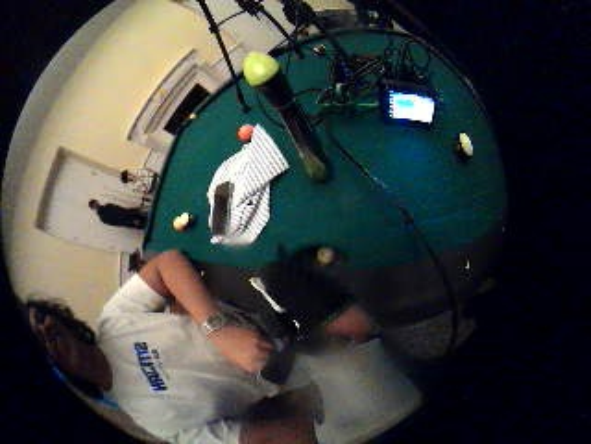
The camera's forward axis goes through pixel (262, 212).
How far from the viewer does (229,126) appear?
581 millimetres

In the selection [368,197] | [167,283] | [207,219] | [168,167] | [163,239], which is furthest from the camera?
[168,167]

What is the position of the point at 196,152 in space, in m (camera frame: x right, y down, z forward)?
(-0.370, -0.338, 0.729)

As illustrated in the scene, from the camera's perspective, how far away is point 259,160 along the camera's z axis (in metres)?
0.349

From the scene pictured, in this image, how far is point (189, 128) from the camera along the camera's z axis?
1061 mm

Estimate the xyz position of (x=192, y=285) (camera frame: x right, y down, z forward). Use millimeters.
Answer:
(-182, 194, 327)

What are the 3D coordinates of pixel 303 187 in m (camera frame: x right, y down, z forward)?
(0.090, -0.053, 0.300)

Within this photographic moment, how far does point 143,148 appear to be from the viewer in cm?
221.5

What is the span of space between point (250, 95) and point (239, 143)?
0.329 m

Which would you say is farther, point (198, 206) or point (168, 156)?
point (168, 156)

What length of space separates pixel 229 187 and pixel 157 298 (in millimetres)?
415

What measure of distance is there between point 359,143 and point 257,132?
0.832ft

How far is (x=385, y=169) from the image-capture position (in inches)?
7.91

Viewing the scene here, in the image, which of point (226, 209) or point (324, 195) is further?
point (226, 209)

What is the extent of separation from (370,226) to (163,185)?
127.4 centimetres

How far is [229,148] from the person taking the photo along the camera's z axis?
1.694 ft

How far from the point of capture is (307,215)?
0.279 meters

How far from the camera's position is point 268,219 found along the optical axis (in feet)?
1.085

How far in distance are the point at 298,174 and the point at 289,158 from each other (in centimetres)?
5.8

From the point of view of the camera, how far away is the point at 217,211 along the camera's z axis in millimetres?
414

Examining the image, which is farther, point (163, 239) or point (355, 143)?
point (163, 239)

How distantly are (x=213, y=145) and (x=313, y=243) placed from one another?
615 millimetres

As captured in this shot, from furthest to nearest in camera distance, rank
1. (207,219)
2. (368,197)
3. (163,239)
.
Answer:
1. (163,239)
2. (207,219)
3. (368,197)
